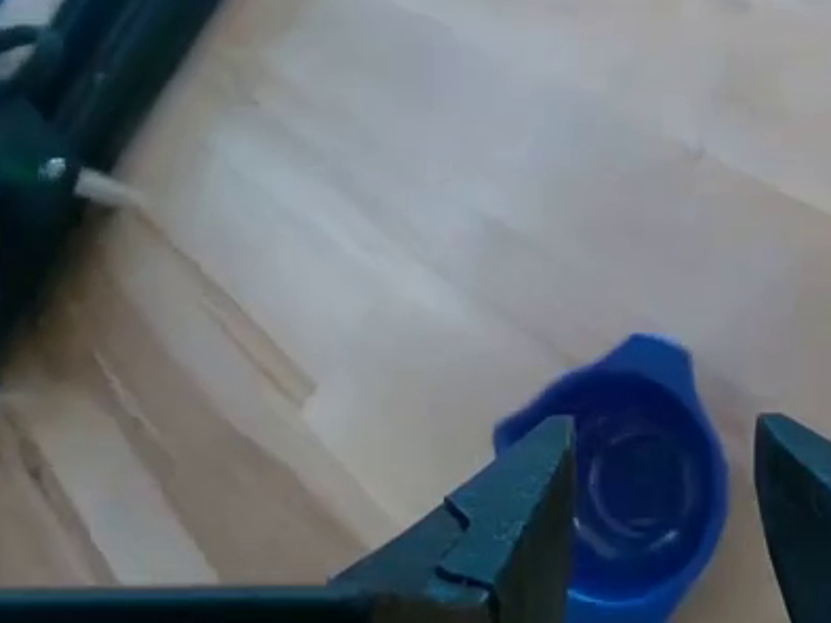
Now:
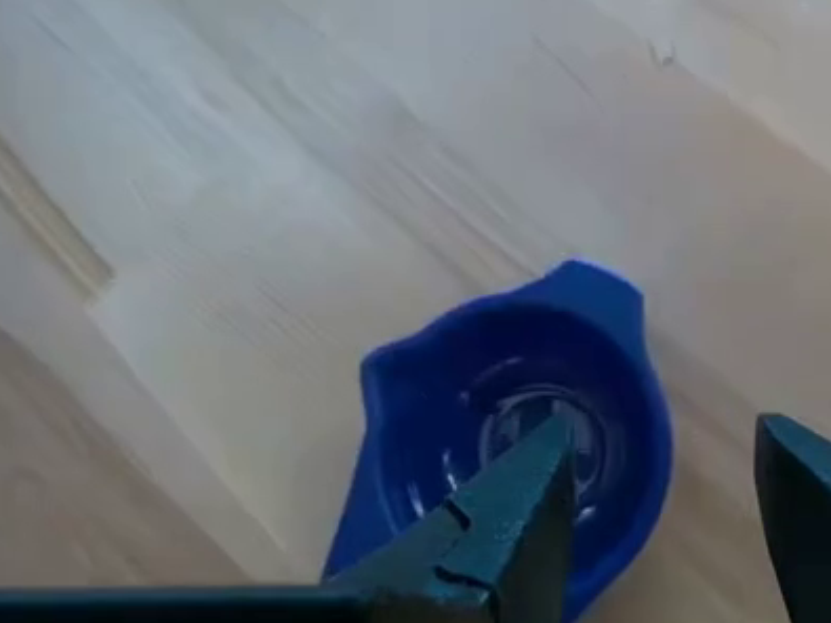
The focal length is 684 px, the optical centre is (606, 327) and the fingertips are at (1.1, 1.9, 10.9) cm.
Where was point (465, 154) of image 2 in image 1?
[552, 258]
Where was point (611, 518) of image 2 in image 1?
[689, 540]
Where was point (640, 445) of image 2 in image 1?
[705, 474]
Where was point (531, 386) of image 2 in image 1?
[621, 435]
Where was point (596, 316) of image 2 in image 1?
[656, 376]
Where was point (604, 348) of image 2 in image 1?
[668, 399]
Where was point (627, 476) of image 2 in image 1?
[698, 502]
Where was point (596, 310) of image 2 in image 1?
[656, 371]
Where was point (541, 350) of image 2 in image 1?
[623, 405]
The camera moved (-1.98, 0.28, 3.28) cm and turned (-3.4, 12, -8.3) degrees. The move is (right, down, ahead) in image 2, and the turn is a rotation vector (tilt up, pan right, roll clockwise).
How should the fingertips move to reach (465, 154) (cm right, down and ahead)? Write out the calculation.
Match in image 1: (552, 258)
Lens distortion: small
Corrected for the turn = (552, 258) rotated by (3.4, -12, 8.3) degrees = (417, 195)
Disparity in x = 417 - 465 = -48 px
Pixels from centre = 417 - 606 = -189 px
Depth = (focal length * move right - pixels from centre * move ahead) / disparity = (684 * (-1.98) - (-189) * 3.28) / (-48) = (-1354.32 - (-619.92)) / (-48) = -734.4 / (-48) = 15.3 cm
Right of the camera = (x - centre x) * depth / focal length = (465 - 606) * 15.3 / 684 = -3.2 cm
Down from the camera = (y - centre y) * depth / focal length = (154 - 327) * 15.3 / 684 = -3.9 cm
From the fingertips = (right, down, depth) - fingertips = (-3.2, -3.9, 15.3) - (1.1, 1.9, 10.9) = (-4.3, -5.8, 4.4) cm
Between the fingers? no
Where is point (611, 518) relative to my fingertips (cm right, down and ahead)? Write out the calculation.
Match in image 1: (689, 540)
Lens distortion: small
Corrected for the turn = (689, 540) rotated by (3.4, -12, 8.3) degrees = (517, 496)
Disparity in x = 517 - 611 = -94 px
Pixels from centre = 517 - 606 = -89 px
Depth = (focal length * move right - pixels from centre * move ahead) / disparity = (684 * (-1.98) - (-89) * 3.28) / (-94) = (-1354.32 - (-291.92)) / (-94) = -1062.4 / (-94) = 11.3 cm
Right of the camera = (x - centre x) * depth / focal length = (611 - 606) * 11.3 / 684 = 0.1 cm
Down from the camera = (y - centre y) * depth / focal length = (518 - 327) * 11.3 / 684 = 3.2 cm
From the fingertips = (right, down, depth) - fingertips = (0.1, 3.2, 11.3) - (1.1, 1.9, 10.9) = (-1.0, 1.3, 0.4) cm
Between the fingers? maybe
